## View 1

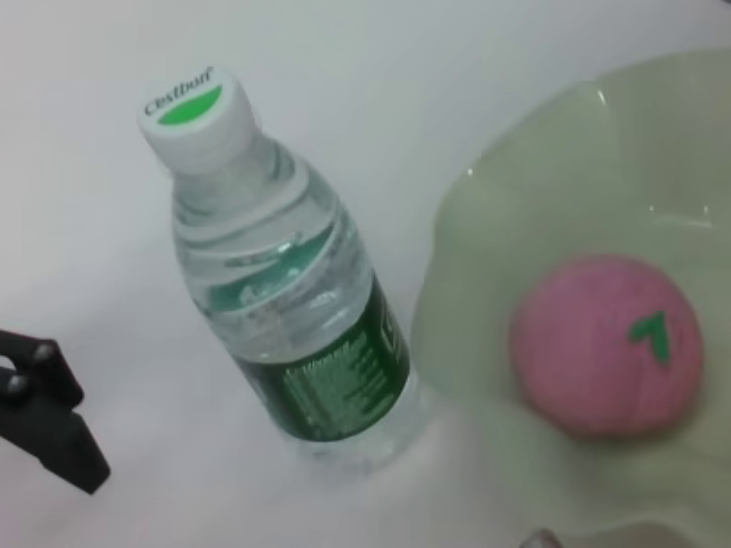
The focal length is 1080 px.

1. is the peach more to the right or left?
Right
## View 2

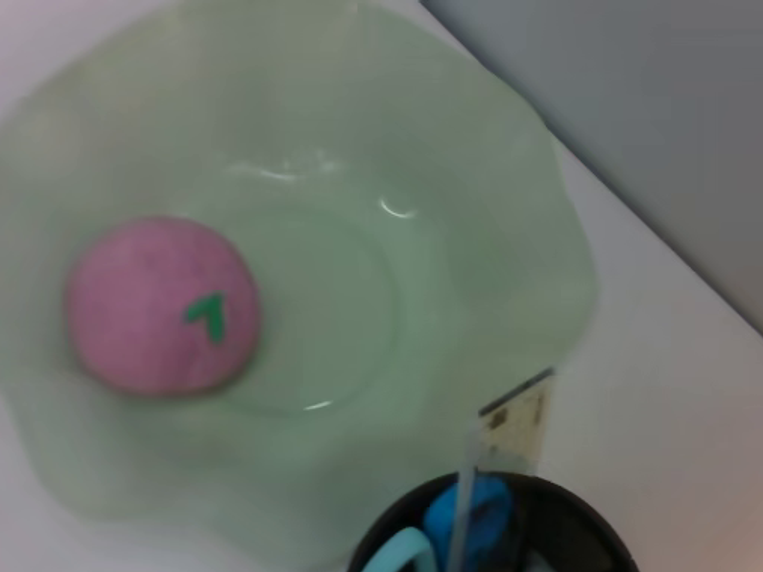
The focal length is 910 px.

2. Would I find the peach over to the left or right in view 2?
Left
